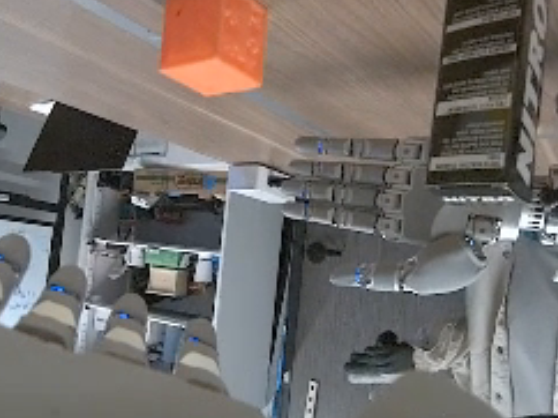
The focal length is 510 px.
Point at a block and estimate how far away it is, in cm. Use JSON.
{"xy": [213, 35], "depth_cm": 33.7}
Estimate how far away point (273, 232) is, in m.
2.295
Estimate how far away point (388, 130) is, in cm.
64.0
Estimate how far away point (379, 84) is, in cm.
49.6
